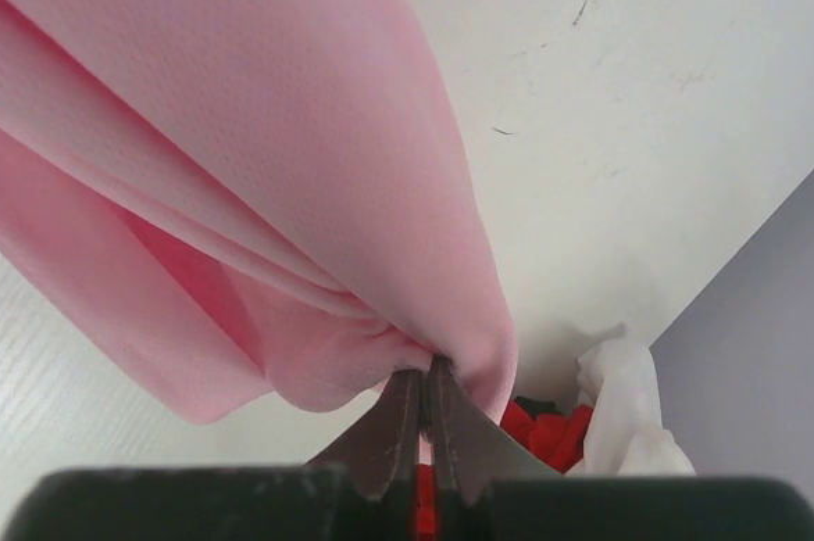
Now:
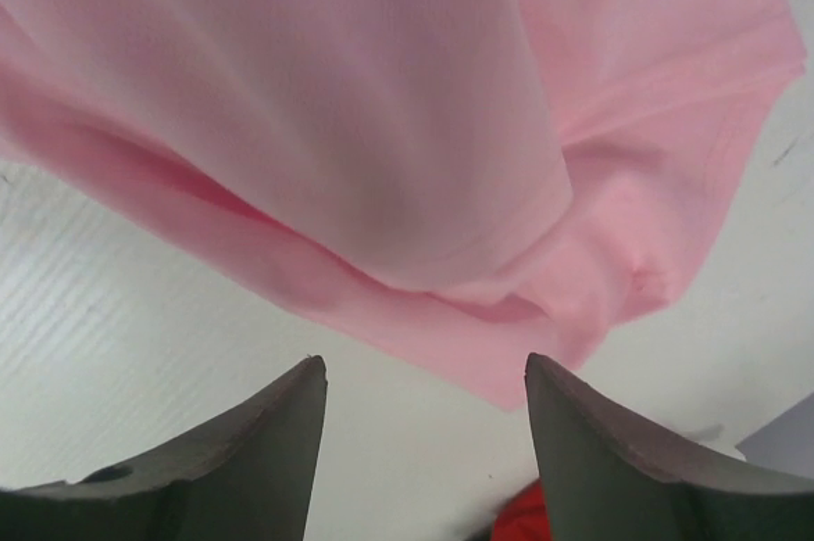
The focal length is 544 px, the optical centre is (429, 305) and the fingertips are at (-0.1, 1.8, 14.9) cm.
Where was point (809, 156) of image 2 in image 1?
[604, 15]
